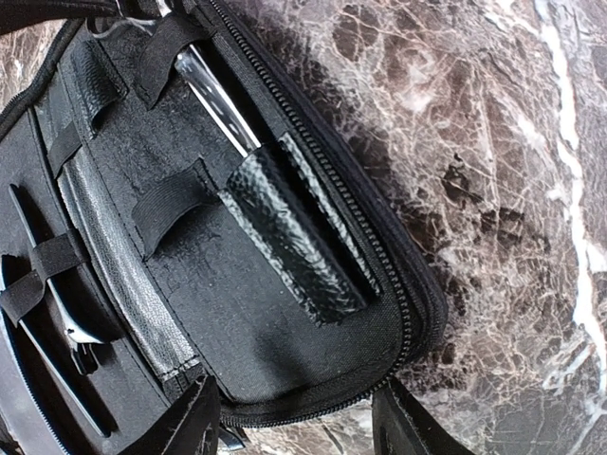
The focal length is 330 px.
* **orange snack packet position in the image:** No orange snack packet in view
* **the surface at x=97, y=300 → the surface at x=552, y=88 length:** 194 mm
